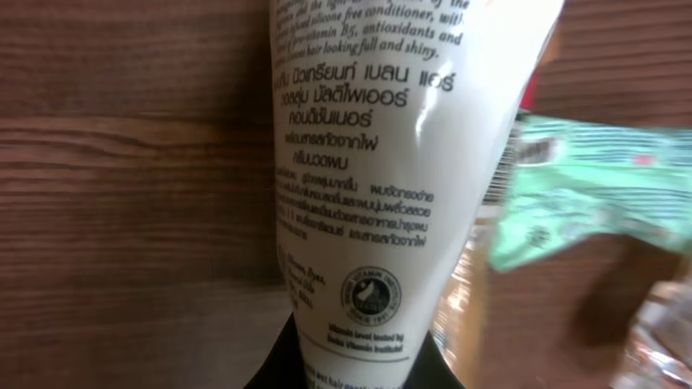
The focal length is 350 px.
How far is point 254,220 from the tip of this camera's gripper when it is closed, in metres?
0.092

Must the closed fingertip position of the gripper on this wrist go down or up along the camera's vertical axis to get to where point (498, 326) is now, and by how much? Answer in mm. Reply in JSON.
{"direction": "down", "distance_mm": 43}

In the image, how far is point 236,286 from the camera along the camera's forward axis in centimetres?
17.6

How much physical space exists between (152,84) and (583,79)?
0.223 meters

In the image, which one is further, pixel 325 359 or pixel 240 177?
pixel 240 177

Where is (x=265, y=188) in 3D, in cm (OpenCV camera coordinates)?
(-4.0, -0.4, 17.2)

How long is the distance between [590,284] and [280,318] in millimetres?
185

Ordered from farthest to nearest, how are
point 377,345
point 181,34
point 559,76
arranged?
point 559,76 → point 181,34 → point 377,345

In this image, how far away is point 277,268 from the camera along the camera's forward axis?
0.584 ft

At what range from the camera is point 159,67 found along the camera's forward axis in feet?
0.518

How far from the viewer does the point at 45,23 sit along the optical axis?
0.149m

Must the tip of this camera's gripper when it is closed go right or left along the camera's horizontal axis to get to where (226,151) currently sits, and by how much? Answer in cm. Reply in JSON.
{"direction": "left", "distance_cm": 5.7}

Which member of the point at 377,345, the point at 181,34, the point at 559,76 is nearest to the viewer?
the point at 377,345

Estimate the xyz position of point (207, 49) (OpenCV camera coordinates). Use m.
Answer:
(-0.065, -0.067, 0.160)

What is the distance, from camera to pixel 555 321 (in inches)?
8.27

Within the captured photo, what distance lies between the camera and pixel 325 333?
0.196 feet

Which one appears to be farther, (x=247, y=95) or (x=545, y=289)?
(x=545, y=289)

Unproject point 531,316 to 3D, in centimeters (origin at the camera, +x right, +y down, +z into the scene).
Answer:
(10.9, 7.1, 20.7)

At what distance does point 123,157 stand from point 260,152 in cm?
6.1

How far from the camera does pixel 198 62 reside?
16.0 cm

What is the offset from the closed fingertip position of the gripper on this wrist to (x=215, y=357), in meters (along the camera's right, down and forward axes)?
(-0.067, 0.049, 0.083)

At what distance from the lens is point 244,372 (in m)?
0.182

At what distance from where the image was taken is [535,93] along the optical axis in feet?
0.621

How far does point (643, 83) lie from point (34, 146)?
315 mm

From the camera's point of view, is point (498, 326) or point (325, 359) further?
point (498, 326)

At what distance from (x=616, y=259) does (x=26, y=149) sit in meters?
0.316

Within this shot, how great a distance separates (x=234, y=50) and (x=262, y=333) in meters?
0.140
